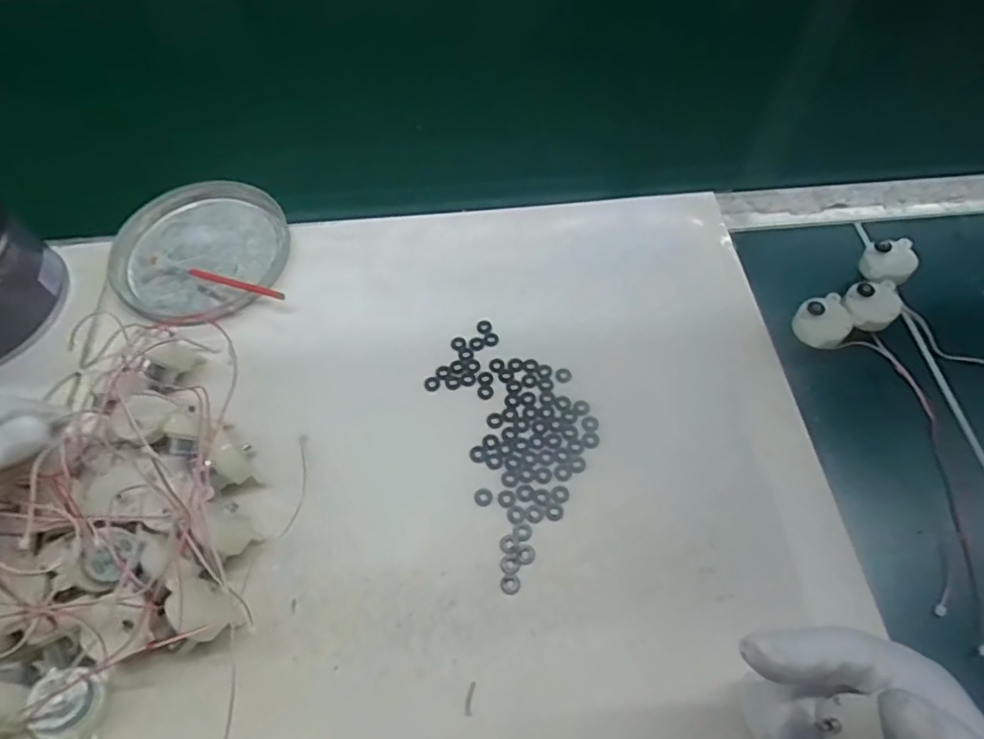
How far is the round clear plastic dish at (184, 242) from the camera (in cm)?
44.8
